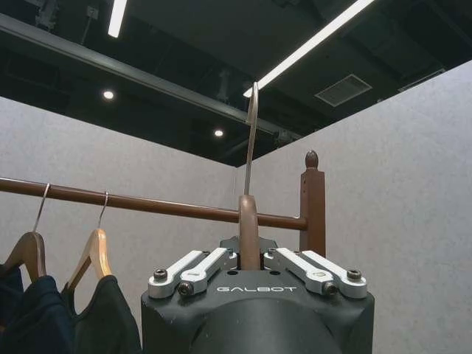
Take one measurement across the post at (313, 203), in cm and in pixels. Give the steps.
Physical size ≈ 4.6 cm
Edge pixels: (300, 203), (324, 203)
Apparent size = 324 − 300 = 24 px
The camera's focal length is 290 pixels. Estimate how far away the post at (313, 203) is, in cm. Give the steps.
Depth = focal length × physical size / apparent size = 290 × 4.6 / 24 = 55.6 cm
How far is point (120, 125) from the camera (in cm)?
533.5
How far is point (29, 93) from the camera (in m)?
4.68
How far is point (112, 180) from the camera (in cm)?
205.8
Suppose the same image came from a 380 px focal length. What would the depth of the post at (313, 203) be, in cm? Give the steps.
Depth = focal length × physical size / apparent size = 380 × 4.6 / 24 = 72.8 cm
